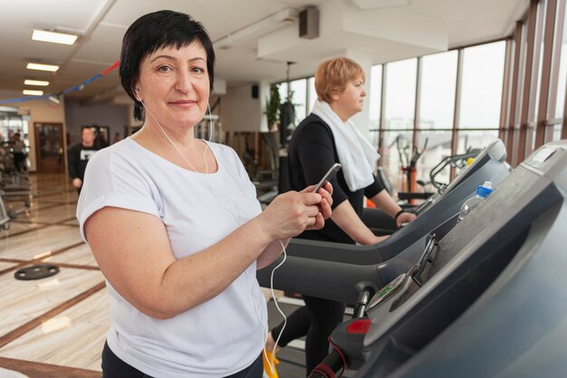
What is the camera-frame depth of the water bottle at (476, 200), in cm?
100.0
